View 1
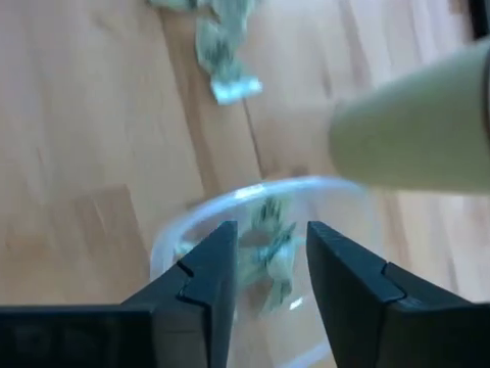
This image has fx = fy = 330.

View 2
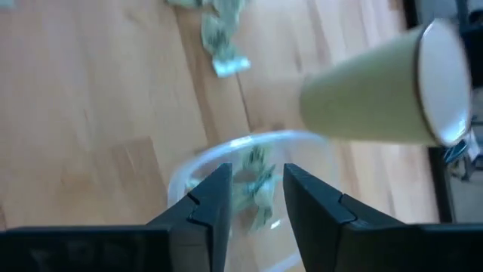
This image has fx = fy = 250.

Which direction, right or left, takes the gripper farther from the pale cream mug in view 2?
left
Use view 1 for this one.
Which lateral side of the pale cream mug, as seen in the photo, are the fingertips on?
left
